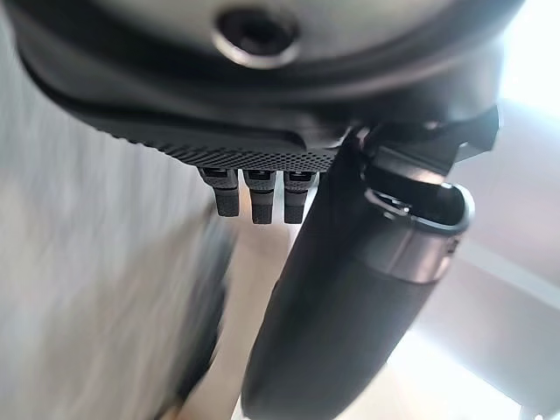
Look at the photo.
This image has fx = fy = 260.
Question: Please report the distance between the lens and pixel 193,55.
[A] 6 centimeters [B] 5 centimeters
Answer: [B] 5 centimeters

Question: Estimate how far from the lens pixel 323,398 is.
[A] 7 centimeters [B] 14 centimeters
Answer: [A] 7 centimeters

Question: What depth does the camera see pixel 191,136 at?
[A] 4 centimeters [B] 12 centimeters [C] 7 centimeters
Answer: [C] 7 centimeters

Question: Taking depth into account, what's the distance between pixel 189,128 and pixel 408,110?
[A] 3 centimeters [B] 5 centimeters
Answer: [B] 5 centimeters

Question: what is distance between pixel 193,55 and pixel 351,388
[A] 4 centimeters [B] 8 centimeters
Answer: [B] 8 centimeters

